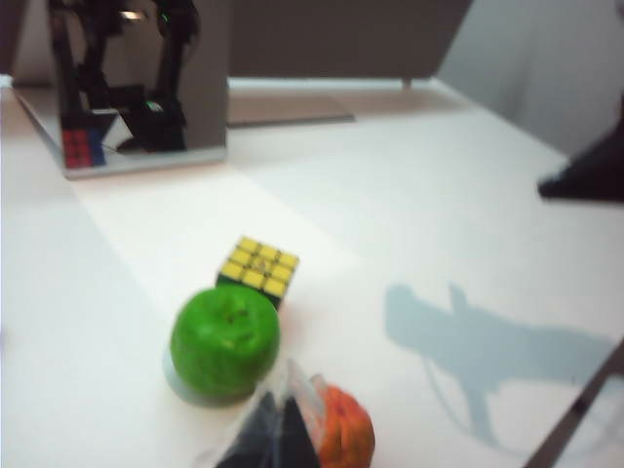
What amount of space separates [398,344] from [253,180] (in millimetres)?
285

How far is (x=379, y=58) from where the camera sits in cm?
98.6

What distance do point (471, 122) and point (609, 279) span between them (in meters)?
0.530

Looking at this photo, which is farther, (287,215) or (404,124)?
(404,124)

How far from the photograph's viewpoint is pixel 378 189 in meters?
0.671

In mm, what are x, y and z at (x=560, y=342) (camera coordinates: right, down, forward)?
(278, 125, 516)

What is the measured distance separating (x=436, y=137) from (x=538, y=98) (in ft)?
1.373

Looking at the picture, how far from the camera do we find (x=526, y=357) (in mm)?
478

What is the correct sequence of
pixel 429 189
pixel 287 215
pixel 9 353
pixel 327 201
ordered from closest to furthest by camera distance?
pixel 9 353 < pixel 287 215 < pixel 327 201 < pixel 429 189

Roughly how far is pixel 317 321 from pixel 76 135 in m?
0.314

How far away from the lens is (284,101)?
0.821m

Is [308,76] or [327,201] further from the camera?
[308,76]

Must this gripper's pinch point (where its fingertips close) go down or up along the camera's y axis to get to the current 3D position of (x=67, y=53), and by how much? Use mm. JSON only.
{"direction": "up", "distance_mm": 213}

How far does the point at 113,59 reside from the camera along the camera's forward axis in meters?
0.458

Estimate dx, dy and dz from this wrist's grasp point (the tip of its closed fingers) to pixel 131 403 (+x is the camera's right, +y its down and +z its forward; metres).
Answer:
(-0.124, 0.081, 0.220)

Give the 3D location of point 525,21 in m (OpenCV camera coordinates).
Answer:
(0.510, -0.532, 1.109)

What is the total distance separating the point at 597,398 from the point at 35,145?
671 mm

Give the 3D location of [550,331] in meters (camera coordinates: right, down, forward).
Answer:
(0.272, 0.114, 0.526)

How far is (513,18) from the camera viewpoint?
3.681 feet

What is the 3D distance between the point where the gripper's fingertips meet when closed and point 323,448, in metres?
0.186

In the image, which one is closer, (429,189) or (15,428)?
(15,428)

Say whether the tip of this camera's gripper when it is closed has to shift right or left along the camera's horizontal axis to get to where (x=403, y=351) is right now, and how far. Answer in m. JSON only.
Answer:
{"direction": "right", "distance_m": 0.090}

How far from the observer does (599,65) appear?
3.400 ft

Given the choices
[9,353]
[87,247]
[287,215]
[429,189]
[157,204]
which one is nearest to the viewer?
[9,353]

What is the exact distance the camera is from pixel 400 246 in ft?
1.869

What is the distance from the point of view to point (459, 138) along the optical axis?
959 millimetres

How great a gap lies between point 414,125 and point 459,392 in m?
0.652
